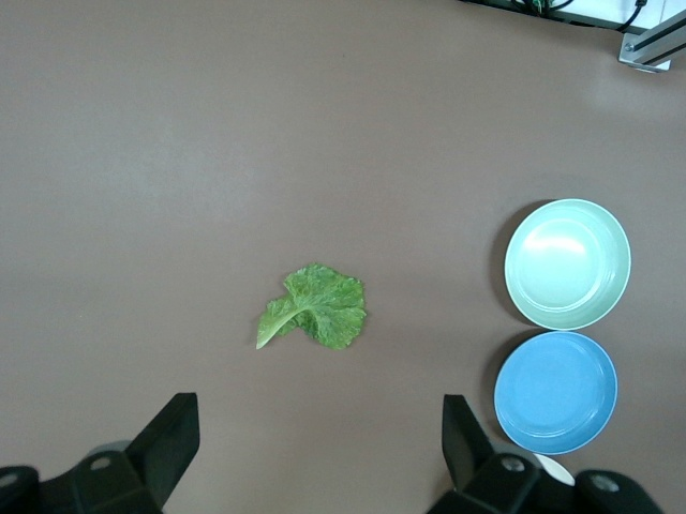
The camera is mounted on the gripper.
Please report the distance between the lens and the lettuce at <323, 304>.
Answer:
0.611 metres
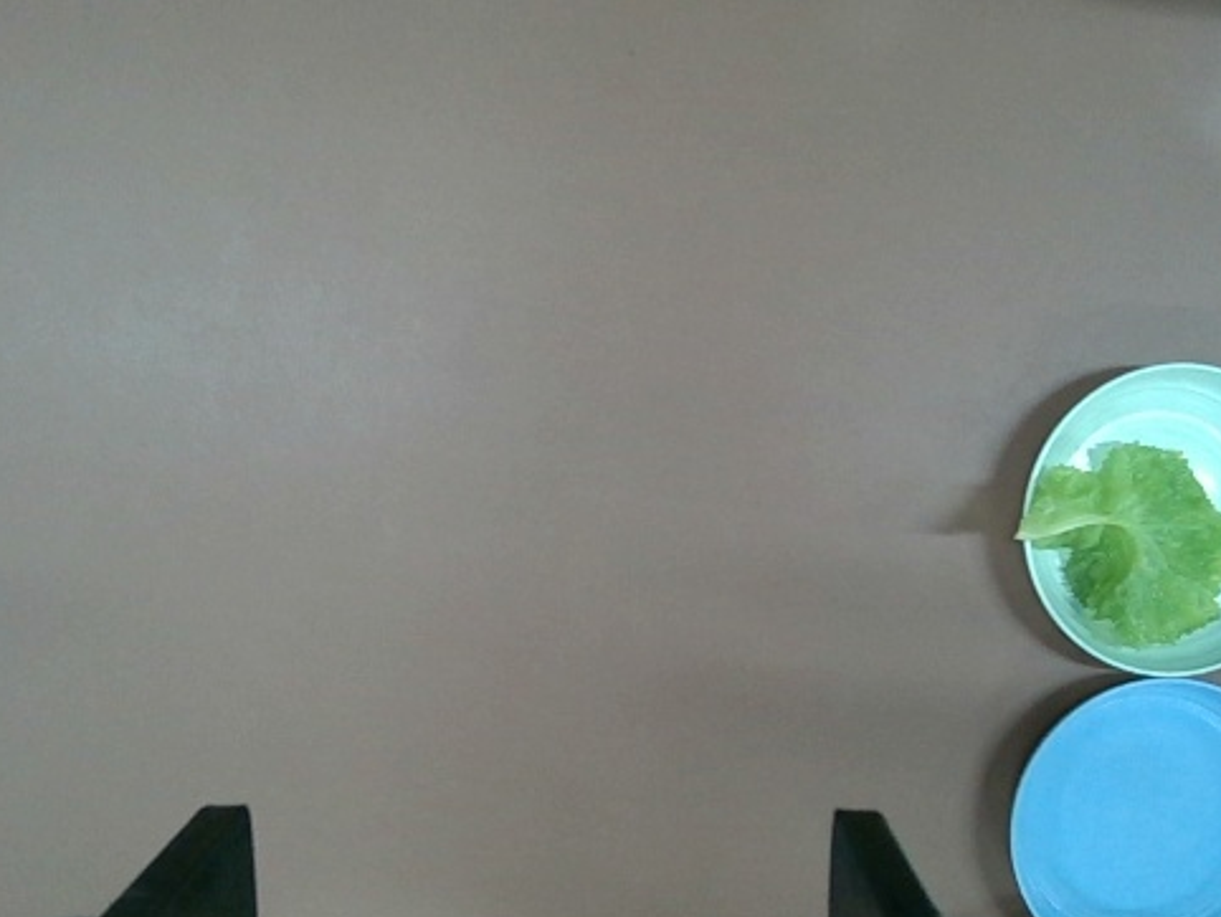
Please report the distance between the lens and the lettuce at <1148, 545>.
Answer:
0.619 metres
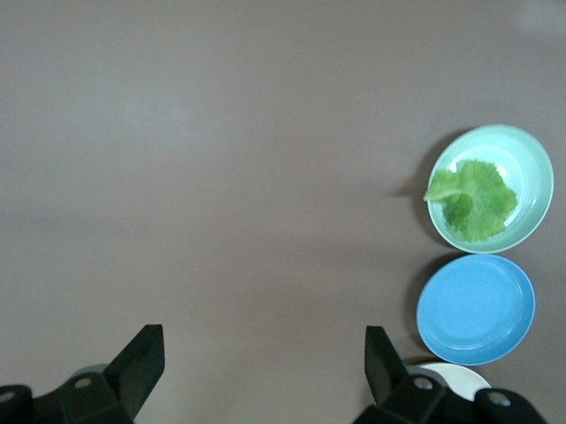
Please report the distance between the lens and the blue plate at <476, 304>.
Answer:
0.582 metres
